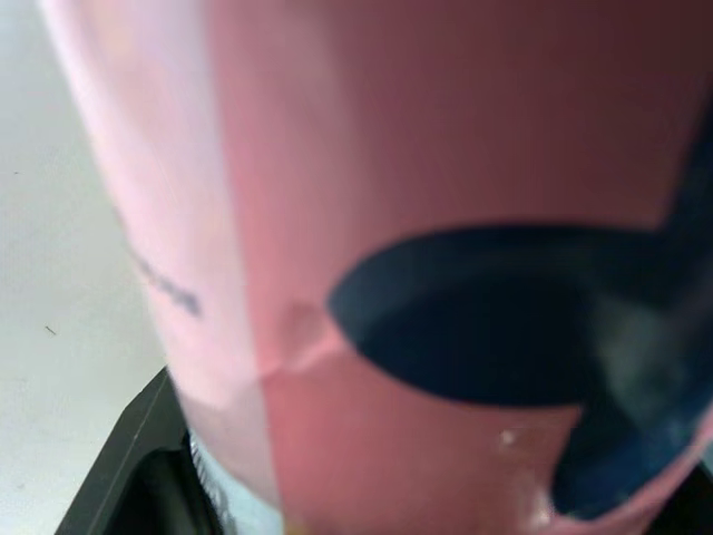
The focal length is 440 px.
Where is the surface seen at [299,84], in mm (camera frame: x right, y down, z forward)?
(-8, -25, 60)

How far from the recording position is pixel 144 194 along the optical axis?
0.079 meters

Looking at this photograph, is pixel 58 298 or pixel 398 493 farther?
pixel 58 298

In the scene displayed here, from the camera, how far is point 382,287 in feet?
0.202

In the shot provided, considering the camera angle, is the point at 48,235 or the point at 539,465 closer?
the point at 539,465

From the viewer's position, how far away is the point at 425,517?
5.7 centimetres

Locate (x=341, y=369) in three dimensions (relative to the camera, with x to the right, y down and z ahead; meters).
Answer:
(-0.002, 0.014, 0.061)

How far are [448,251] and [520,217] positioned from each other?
11mm

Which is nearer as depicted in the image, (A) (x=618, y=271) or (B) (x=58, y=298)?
(A) (x=618, y=271)

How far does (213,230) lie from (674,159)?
0.070 m

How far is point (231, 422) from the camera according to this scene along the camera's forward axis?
6.5 cm

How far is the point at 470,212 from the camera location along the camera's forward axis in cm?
6.1

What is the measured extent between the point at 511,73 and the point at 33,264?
13.4cm

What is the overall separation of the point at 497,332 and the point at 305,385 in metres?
0.028

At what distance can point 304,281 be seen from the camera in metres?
0.065

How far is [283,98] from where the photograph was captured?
0.062m

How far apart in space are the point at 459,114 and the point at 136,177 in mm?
58

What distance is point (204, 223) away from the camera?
0.230ft

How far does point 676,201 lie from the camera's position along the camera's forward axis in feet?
0.217

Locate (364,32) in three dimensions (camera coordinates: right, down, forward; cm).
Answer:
(0.1, -3.0, 5.6)
